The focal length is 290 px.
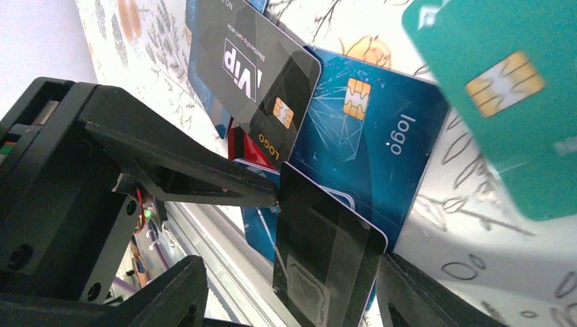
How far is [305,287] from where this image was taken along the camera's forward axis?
13.8cm

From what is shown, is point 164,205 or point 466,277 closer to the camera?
point 466,277

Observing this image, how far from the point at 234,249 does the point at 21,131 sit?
0.479 feet

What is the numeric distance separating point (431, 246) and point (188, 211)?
238mm

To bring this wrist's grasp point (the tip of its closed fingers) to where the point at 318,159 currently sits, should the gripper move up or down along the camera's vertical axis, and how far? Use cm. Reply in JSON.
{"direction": "up", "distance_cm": 3.6}

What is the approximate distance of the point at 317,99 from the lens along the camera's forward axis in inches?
3.88

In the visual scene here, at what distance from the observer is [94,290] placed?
0.126m

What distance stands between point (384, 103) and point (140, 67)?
277 mm

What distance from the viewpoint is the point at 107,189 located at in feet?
0.424

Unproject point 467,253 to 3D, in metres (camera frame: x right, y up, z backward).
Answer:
(0.045, -0.022, -0.073)

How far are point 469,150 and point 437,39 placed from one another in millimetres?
26

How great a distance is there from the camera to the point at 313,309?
137 millimetres

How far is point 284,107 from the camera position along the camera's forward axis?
0.113 m

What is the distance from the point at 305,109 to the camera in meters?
0.104

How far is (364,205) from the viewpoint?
95 mm

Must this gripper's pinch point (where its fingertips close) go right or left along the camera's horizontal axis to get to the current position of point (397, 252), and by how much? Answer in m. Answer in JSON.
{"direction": "right", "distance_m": 0.031}

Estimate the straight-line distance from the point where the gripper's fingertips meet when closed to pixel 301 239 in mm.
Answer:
33

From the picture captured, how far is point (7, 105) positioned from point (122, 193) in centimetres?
60.1

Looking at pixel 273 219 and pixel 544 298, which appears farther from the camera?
pixel 273 219

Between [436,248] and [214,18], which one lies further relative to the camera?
[214,18]

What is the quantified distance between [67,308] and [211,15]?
12.8cm

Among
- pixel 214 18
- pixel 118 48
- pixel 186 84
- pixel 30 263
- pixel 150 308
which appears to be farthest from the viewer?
pixel 118 48

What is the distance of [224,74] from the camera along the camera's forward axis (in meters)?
0.145

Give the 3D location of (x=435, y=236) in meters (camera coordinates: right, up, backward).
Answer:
(0.040, -0.019, -0.079)

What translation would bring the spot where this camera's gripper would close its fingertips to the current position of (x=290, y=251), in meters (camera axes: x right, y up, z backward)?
(-0.001, -0.006, -0.043)

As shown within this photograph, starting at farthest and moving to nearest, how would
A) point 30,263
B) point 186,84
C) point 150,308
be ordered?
1. point 186,84
2. point 30,263
3. point 150,308

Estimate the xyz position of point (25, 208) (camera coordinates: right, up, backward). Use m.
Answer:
(-0.081, -0.013, -0.089)
